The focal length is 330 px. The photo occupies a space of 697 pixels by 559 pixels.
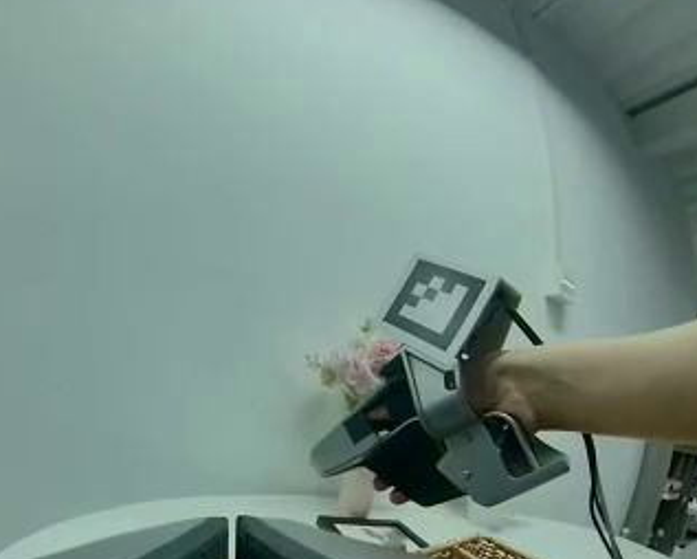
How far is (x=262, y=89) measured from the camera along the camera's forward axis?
26.65 inches

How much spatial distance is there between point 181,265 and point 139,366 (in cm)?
19.1

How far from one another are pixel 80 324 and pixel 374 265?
1.857 ft

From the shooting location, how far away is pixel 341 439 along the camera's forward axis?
235 mm

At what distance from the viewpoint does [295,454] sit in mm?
550

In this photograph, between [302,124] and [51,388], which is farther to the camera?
[302,124]

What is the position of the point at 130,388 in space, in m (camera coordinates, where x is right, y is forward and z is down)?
(-0.350, 0.443, 0.171)

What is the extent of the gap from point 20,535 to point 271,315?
63.9 cm

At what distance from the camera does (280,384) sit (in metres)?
0.56

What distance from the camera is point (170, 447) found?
0.45 m

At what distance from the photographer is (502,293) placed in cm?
22.6

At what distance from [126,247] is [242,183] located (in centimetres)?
24.4

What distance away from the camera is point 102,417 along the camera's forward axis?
1.342ft

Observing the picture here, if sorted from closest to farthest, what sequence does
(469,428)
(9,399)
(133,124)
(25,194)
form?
(469,428) → (9,399) → (25,194) → (133,124)

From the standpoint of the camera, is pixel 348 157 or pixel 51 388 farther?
pixel 348 157

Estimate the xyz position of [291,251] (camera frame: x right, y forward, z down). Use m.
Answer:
(-0.103, 0.624, -0.053)

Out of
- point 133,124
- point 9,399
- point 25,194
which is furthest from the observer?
point 133,124

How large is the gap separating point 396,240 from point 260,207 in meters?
0.29

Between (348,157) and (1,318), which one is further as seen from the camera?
(348,157)

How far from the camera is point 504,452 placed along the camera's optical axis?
0.623 feet

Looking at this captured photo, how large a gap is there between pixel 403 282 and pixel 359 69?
0.77m

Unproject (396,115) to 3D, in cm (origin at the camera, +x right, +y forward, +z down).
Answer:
(12.9, 82.9, -39.4)

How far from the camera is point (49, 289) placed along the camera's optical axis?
0.41 metres
